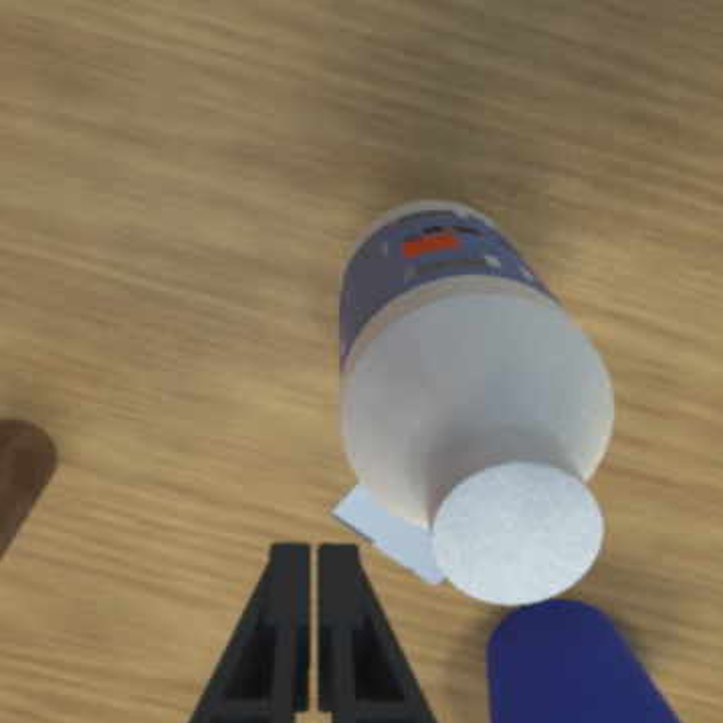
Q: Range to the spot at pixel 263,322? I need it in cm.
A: approx. 27.2 centimetres
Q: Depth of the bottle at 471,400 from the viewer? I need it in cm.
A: approx. 15.4 centimetres
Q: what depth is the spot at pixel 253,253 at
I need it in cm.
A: approx. 26.1 centimetres
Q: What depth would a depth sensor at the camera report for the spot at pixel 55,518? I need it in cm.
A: approx. 30.3 centimetres
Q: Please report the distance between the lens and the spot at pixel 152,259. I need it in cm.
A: approx. 26.1 centimetres
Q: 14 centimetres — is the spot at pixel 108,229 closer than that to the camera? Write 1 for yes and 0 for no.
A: 0
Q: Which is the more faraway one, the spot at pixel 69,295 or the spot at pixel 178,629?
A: the spot at pixel 178,629
